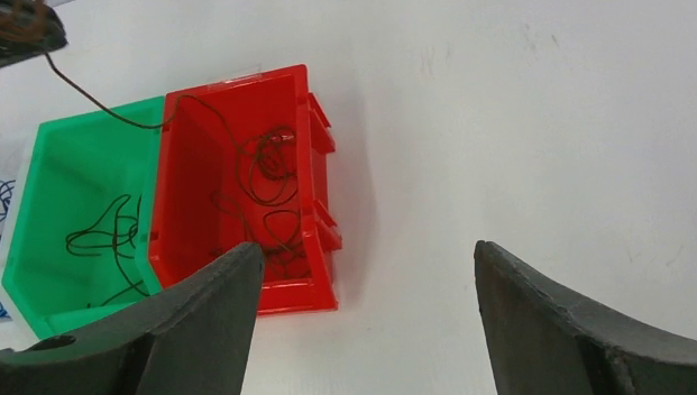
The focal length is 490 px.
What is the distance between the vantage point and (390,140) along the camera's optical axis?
41.7 centimetres

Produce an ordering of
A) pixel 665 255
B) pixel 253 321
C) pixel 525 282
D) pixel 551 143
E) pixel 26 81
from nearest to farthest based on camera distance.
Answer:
pixel 525 282 < pixel 253 321 < pixel 665 255 < pixel 551 143 < pixel 26 81

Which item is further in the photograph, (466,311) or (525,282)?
(466,311)

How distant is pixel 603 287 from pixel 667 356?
0.302m

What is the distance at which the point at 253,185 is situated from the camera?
1.409 ft

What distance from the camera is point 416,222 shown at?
1.252 ft

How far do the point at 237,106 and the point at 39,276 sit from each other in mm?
202

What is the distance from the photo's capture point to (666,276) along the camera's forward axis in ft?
1.044

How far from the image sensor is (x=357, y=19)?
0.483 metres

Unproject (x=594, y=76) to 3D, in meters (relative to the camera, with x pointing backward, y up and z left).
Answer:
(-0.390, 0.100, -0.203)

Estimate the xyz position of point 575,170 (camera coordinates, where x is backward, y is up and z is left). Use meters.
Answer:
(-0.364, 0.021, -0.174)

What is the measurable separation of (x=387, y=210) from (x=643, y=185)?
192 mm

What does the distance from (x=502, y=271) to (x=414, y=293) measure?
25.0 cm

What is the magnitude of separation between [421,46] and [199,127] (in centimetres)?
21.3

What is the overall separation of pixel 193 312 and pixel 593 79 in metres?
0.394

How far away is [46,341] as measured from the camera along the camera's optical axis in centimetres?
8.1

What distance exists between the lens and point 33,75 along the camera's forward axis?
0.579 meters

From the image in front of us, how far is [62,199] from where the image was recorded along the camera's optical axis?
42.0cm

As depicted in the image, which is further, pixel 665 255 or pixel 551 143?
pixel 551 143

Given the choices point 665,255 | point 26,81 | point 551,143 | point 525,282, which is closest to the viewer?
point 525,282

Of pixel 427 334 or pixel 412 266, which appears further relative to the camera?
pixel 412 266

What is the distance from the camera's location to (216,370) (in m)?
0.106

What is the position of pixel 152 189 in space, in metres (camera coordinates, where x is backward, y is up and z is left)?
(-0.365, 0.006, 0.145)
